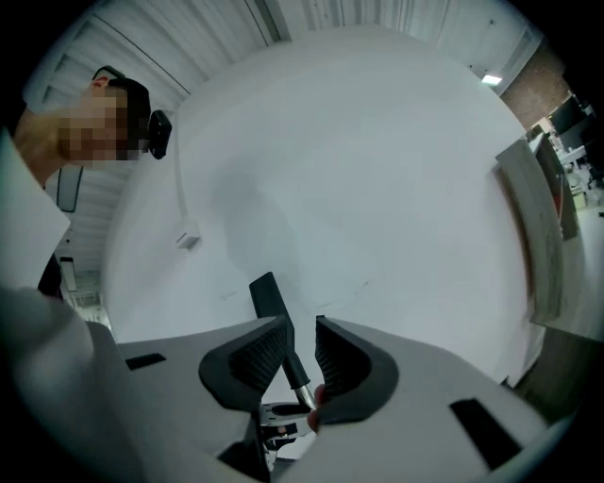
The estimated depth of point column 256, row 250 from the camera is 381 mm.
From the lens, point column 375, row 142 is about 327 mm away.
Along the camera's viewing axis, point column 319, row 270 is 342 mm out.
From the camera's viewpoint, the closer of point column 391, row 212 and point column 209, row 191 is point column 391, row 212.
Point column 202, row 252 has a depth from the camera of 427 mm.
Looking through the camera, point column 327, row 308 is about 332 mm away.
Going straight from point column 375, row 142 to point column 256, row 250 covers 454 mm.
